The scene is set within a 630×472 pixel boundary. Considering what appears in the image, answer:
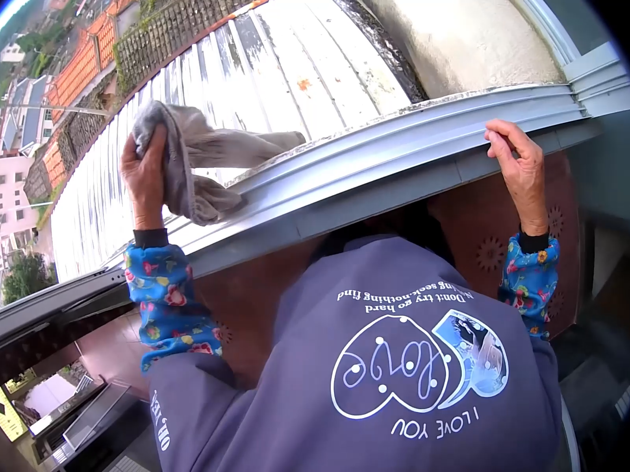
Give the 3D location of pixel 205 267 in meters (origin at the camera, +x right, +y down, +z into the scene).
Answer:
(-0.226, 0.066, 0.467)

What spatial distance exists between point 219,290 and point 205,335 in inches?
51.39

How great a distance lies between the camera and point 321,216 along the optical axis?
15.85 inches

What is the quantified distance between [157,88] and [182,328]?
241.3 centimetres

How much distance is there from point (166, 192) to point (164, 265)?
0.316 feet

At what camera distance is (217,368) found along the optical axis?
25.1 centimetres

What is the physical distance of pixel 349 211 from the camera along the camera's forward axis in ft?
1.287

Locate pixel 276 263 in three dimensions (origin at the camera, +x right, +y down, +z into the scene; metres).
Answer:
(-0.217, 0.155, 1.351)

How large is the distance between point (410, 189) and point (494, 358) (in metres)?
0.284

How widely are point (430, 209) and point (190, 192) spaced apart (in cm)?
100.7

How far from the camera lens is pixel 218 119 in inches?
59.95

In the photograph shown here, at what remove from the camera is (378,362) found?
0.158m

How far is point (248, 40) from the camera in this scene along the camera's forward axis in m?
1.405

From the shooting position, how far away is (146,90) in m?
1.635

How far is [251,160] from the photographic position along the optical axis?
0.404 m

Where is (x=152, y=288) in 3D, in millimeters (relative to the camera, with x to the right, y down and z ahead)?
(-202, 65, 250)

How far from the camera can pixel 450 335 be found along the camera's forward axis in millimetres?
164
